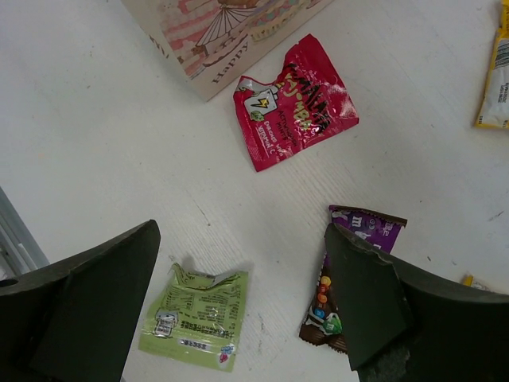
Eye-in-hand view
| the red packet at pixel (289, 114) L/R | right |
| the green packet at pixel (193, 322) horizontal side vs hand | left |
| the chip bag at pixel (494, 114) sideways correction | right 20.7 centimeters |
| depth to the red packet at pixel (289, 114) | 28.0 centimeters |
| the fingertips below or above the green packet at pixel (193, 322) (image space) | above |
